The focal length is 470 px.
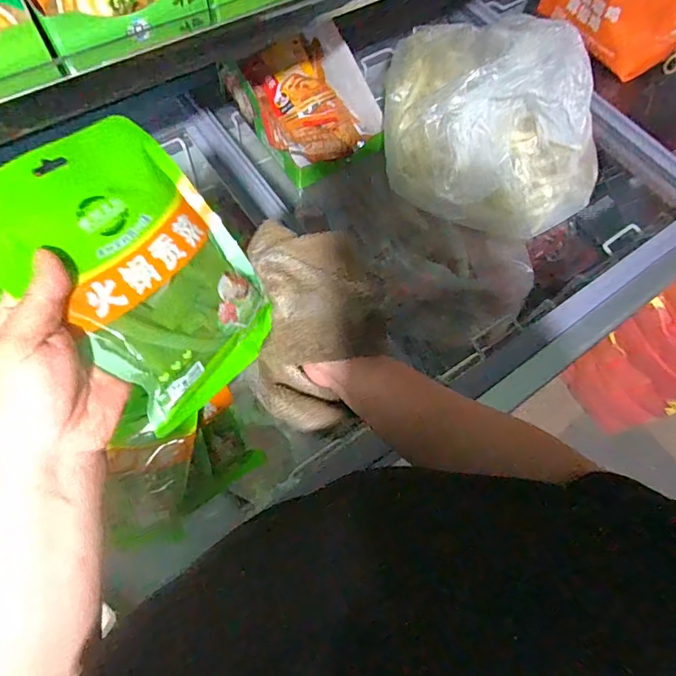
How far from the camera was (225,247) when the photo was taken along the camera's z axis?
36.0 cm

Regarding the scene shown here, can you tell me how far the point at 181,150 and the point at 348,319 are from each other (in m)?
0.433

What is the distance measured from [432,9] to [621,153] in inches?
19.73

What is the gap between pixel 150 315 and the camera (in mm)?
305

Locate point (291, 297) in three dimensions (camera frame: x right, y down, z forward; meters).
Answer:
(-0.036, -0.032, 0.362)

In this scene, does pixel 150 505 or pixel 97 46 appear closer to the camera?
pixel 97 46

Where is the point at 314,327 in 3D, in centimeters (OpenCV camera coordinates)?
(-1.8, -0.9, 35.8)

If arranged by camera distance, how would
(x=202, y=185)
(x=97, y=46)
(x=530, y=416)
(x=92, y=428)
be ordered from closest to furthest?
(x=92, y=428) → (x=97, y=46) → (x=202, y=185) → (x=530, y=416)

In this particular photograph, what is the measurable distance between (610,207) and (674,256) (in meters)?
0.297

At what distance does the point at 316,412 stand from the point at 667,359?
1.077 m

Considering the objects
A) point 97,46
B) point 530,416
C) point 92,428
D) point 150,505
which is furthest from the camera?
point 530,416

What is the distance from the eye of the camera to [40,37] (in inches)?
16.03

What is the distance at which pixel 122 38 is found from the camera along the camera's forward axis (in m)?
0.439

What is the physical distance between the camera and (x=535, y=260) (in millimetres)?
988

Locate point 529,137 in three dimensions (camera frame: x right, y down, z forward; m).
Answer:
(0.276, -0.290, 0.663)

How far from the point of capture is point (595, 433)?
1.498 metres

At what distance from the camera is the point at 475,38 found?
2.336ft

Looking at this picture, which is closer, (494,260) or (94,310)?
(94,310)

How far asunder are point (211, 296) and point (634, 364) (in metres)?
1.250

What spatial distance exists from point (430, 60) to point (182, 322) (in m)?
0.683

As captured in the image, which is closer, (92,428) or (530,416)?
(92,428)

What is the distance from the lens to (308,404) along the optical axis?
0.408 m

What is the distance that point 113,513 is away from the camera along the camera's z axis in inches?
20.13
